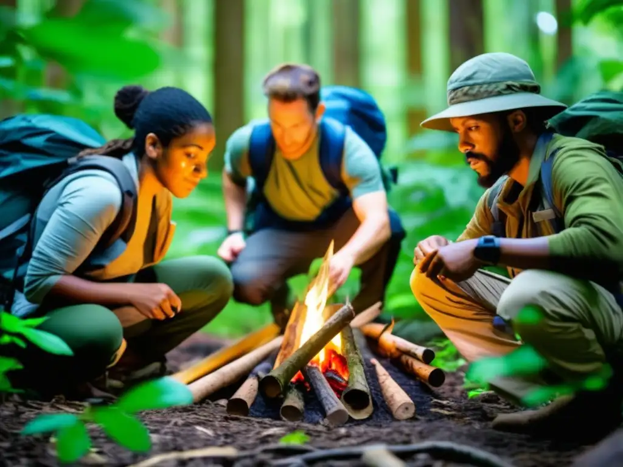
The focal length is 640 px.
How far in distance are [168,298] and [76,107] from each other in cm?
291

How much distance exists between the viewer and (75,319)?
3393mm

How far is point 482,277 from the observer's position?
3.31m

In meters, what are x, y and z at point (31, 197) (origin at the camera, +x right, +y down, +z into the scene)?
(-1.60, -0.20, 3.65)

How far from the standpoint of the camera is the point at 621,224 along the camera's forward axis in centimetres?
254

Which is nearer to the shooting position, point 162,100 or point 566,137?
point 566,137

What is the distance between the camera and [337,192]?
479 cm

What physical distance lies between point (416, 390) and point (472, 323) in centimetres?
60

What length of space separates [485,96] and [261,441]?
6.01 ft

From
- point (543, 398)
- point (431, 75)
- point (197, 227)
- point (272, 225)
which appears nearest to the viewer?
point (543, 398)

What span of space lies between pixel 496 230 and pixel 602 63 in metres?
2.80

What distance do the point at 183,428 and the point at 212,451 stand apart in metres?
0.49

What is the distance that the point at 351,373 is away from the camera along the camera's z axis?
11.2ft

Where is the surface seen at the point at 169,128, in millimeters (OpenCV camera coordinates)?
(-798, -590, 3607)

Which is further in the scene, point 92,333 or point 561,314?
point 92,333

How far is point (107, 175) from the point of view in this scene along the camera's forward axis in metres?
3.50

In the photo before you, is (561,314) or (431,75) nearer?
(561,314)

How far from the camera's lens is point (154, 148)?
12.0 ft

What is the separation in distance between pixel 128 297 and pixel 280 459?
153 centimetres

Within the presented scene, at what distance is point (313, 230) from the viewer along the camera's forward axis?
503 cm

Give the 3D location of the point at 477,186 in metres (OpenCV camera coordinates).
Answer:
(1.41, -0.40, 5.48)

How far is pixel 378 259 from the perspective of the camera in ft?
16.0

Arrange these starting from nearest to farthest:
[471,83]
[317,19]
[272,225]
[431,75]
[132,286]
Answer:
[471,83]
[132,286]
[272,225]
[431,75]
[317,19]
